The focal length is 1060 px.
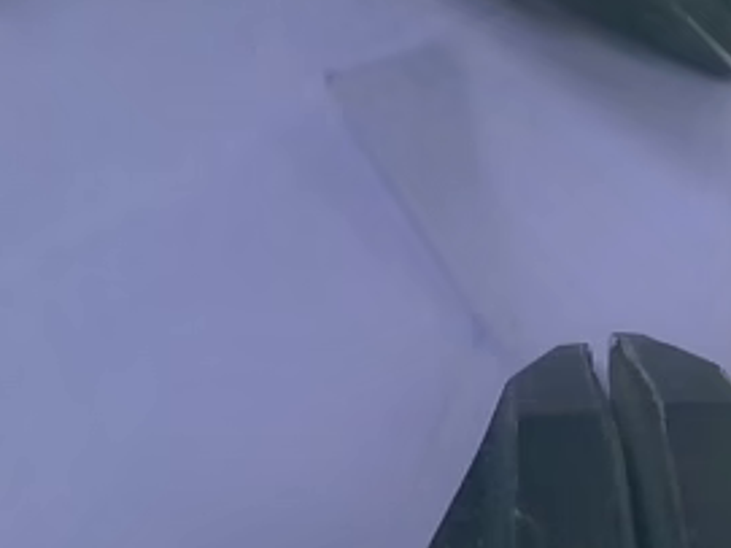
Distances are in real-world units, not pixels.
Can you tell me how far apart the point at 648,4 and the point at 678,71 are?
0.010 metres

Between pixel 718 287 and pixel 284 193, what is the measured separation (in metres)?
0.044

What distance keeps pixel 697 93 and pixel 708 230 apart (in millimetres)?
17

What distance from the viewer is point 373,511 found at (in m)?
0.094

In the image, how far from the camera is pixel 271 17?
0.383ft

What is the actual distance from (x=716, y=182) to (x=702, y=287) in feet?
0.048

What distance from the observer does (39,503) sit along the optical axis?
0.098 m

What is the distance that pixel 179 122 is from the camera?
113 mm

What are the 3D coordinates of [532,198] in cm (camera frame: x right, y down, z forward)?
(1.7, -0.8, 10.5)

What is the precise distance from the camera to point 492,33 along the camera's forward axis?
0.115 m

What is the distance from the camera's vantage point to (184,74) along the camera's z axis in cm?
11.6

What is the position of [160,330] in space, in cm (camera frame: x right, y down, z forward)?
(-1.9, 0.5, 10.3)

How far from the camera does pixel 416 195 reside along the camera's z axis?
0.348ft

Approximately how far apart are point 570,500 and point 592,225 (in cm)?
4.3

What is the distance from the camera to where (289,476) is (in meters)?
0.096

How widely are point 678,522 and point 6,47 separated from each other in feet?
0.296

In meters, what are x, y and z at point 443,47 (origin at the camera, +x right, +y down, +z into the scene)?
(0.008, -0.024, 0.111)

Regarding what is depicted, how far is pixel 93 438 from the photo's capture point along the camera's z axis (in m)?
0.099
